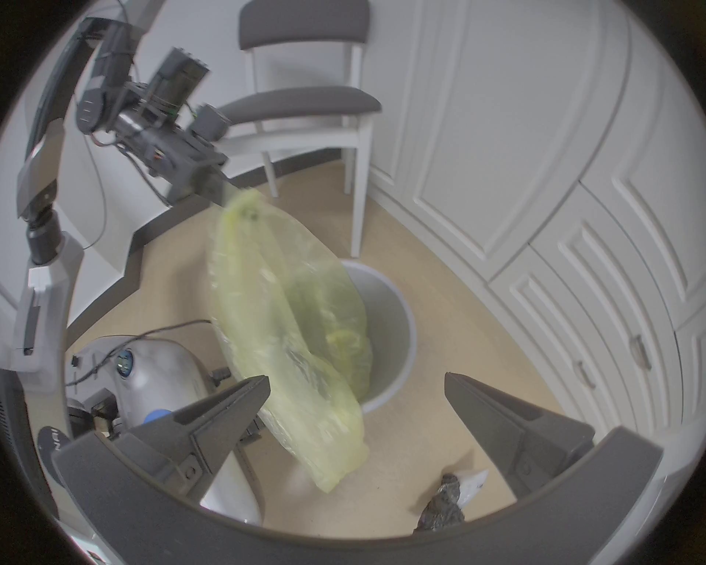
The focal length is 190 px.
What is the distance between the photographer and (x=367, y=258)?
62.2 centimetres

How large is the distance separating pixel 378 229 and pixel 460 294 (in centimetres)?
37.3

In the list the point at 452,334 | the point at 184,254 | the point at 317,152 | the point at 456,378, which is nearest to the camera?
the point at 456,378

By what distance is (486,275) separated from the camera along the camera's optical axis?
1.601 ft

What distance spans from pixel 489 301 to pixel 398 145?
574 millimetres

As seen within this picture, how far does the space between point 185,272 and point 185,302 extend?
135 millimetres

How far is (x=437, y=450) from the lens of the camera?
340mm

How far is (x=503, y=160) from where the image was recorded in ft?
0.98

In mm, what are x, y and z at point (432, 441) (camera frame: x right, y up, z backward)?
(190, -375, -353)

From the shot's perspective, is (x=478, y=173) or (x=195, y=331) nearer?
(x=478, y=173)

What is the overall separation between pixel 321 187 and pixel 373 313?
0.72 metres

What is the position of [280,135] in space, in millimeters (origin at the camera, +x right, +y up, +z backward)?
(-136, 280, -288)

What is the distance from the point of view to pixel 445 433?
36.1 centimetres

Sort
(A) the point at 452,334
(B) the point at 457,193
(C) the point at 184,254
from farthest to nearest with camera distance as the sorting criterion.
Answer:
(C) the point at 184,254
(A) the point at 452,334
(B) the point at 457,193

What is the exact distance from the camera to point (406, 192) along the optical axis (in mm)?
603

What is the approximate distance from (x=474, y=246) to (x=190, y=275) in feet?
3.09

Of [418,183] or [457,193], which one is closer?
[457,193]

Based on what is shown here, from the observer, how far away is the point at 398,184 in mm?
612

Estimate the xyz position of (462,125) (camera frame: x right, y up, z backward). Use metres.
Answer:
(0.256, 0.371, -0.326)

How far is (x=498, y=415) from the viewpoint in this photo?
0.159 feet

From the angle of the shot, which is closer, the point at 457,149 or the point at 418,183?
the point at 457,149

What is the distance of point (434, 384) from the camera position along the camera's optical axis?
1.399 feet

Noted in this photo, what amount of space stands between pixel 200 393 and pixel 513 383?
0.74 metres
